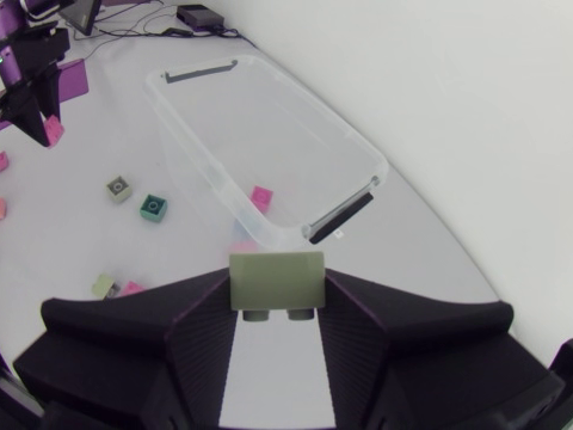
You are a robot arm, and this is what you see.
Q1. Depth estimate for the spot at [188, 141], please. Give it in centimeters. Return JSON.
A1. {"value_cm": 24.2}

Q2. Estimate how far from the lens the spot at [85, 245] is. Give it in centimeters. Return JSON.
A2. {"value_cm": 31.0}

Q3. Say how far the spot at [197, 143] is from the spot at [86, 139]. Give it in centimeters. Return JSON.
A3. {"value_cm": 35.8}

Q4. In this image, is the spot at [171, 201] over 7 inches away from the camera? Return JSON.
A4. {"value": true}

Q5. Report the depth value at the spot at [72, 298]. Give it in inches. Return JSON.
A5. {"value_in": 10.4}

